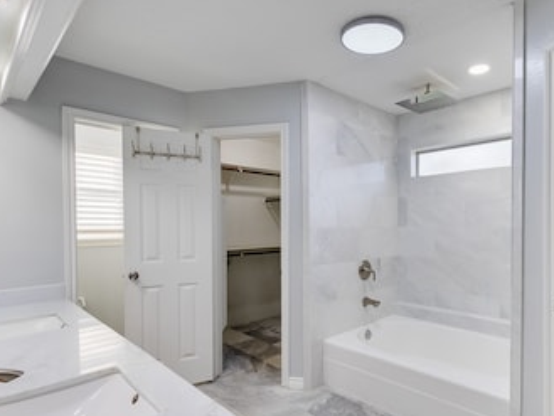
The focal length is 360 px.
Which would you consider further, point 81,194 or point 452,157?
point 81,194

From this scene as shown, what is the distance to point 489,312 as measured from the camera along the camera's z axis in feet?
8.22

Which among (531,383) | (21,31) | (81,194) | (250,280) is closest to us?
(531,383)

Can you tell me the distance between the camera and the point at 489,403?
5.41 feet

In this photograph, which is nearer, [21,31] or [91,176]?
[21,31]

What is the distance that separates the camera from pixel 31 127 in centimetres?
271

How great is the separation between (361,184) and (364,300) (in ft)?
3.40

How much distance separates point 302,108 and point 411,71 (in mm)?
850

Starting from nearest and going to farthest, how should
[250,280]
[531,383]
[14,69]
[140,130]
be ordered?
1. [531,383]
2. [14,69]
3. [140,130]
4. [250,280]

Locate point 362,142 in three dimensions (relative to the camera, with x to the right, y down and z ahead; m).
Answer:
(0.82, -0.57, 3.12)

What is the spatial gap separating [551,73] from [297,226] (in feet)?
6.21

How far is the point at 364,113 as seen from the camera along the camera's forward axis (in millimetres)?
3163

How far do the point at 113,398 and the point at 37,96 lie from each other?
2180 millimetres

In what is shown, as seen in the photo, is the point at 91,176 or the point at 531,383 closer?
the point at 531,383

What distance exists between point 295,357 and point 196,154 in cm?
181

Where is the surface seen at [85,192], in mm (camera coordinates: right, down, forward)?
(-1607, -103, 3737)

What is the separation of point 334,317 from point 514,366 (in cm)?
154

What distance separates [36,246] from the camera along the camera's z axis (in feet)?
8.78

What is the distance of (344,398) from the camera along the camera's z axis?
247 cm

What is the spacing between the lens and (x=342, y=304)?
290 centimetres

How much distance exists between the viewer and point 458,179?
2.79m

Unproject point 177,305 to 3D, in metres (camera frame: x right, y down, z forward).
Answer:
(-0.71, 0.80, 3.06)

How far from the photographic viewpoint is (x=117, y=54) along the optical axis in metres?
2.67
